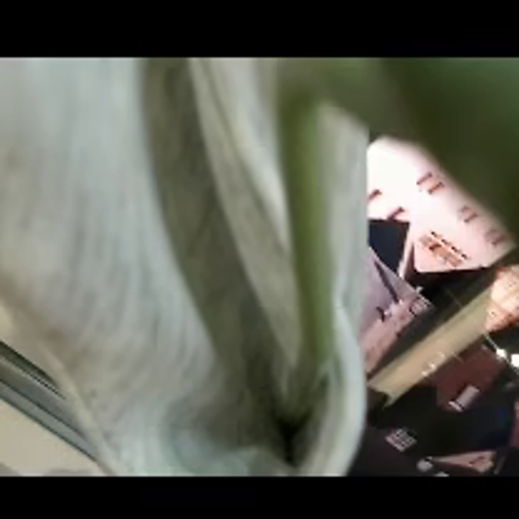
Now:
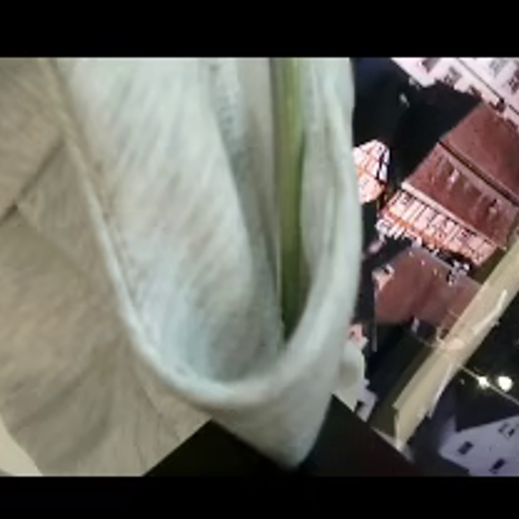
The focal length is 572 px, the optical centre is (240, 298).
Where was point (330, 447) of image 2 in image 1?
on the gripper
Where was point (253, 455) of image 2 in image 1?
on the gripper
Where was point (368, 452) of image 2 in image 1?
on the gripper
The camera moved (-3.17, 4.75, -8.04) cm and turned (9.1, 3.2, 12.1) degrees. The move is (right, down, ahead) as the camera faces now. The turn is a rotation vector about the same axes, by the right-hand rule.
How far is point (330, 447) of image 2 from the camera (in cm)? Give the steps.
In image 1: it moves with the camera, so can't triangulate
Depth by eye ≈ 11.4 cm
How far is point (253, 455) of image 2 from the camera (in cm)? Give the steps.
In image 1: it moves with the camera, so can't triangulate
Depth by eye ≈ 11.1 cm
